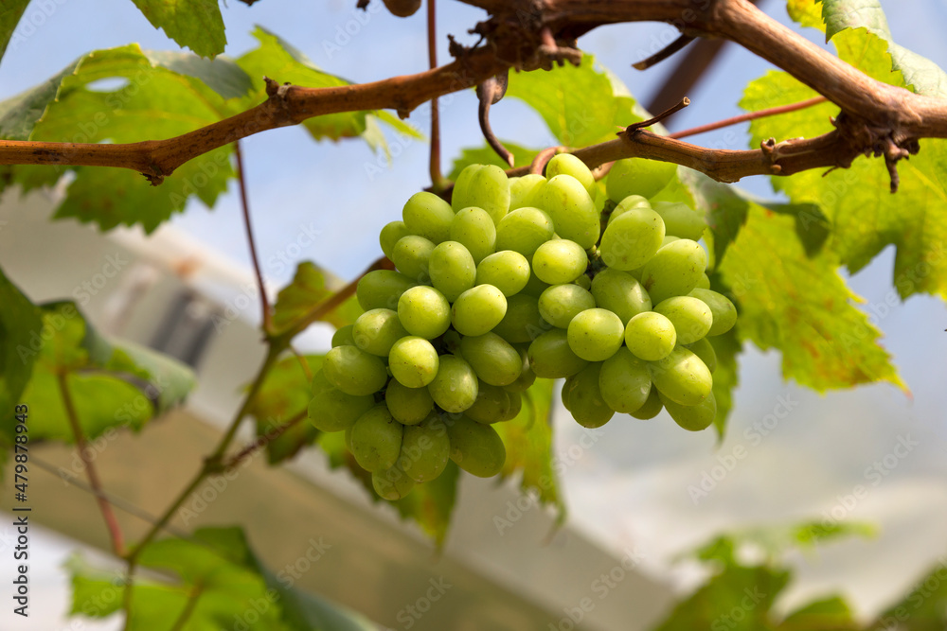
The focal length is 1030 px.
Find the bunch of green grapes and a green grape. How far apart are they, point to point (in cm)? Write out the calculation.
Bunch of green grapes: at (521, 317), depth ≈ 35.2 cm
Green grape: at (571, 210), depth ≈ 35.0 cm
Offset across the image ≈ 4.0 cm
Depth offset = 35.2 − 35.0 = 0.2 cm
Straight-line distance = √(offset across the image² + depth offset²) = √(4.0² + 0.2²) = 4.0 cm
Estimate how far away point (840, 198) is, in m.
0.497
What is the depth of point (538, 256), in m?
0.342
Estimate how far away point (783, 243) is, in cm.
50.0
